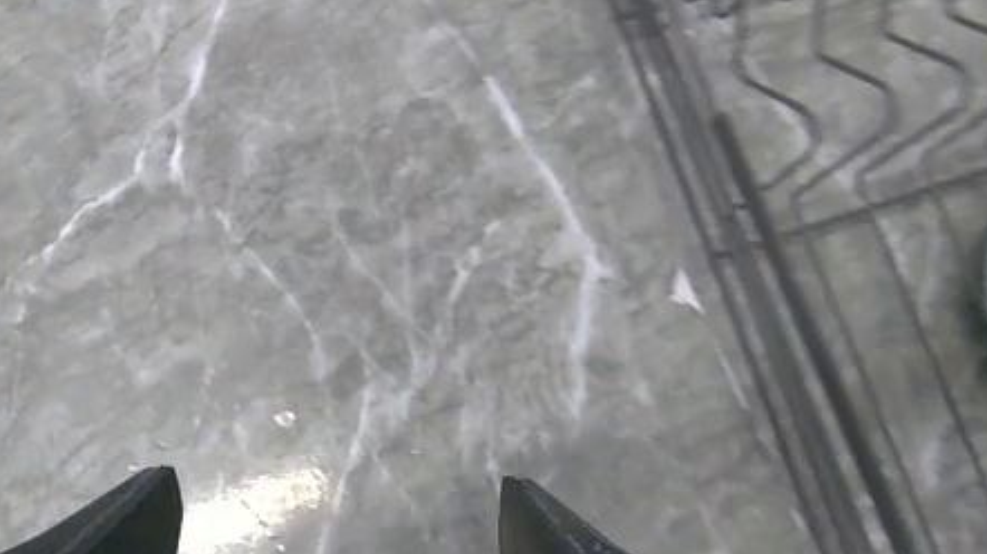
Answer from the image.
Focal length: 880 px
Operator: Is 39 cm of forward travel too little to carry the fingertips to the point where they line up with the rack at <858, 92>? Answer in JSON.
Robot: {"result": false}
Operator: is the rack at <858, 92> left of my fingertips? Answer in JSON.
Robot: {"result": false}
